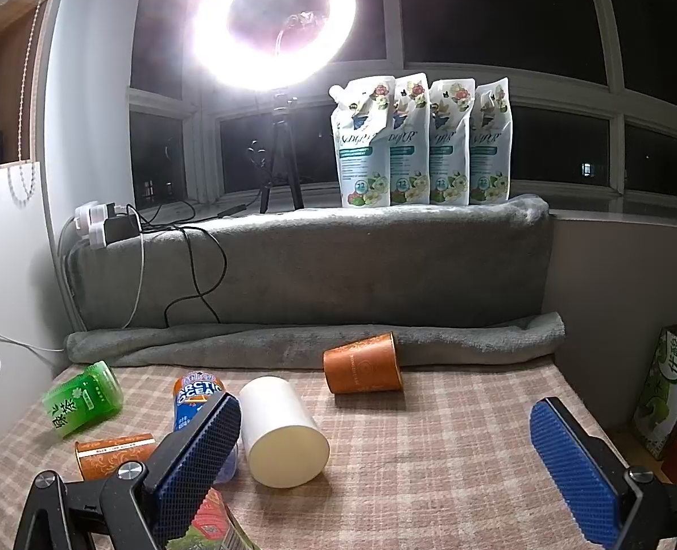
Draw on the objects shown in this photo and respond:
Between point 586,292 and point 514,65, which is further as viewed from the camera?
point 514,65

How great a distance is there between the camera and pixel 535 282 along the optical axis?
43.9 cm

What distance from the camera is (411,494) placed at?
249mm

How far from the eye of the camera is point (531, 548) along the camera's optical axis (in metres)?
0.169

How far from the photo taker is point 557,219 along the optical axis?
1.357ft

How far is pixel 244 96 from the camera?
1107mm

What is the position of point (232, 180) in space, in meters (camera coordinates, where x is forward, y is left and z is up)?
(1.261, 0.407, 0.358)

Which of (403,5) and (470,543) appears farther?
(403,5)

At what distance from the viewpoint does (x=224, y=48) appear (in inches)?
18.74

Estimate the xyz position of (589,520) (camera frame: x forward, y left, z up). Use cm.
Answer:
(5.3, -5.9, -5.9)

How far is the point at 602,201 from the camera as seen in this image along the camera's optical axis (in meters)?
1.042

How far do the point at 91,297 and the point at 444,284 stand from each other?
61.3 cm

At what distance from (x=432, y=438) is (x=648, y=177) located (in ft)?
4.880

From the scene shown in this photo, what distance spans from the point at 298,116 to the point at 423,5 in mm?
618

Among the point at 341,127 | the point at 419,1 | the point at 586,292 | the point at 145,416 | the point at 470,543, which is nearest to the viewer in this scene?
the point at 470,543

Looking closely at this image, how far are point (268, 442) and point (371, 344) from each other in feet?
0.563

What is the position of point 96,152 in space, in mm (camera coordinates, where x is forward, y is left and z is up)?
(642, 572, 292)

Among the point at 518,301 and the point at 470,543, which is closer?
the point at 470,543

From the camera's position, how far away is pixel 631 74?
87.2 centimetres

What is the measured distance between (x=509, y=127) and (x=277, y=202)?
40.7cm

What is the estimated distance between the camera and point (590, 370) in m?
0.468

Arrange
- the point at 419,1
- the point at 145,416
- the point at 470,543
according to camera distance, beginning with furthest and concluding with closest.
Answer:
the point at 419,1, the point at 145,416, the point at 470,543

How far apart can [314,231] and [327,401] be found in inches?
8.50
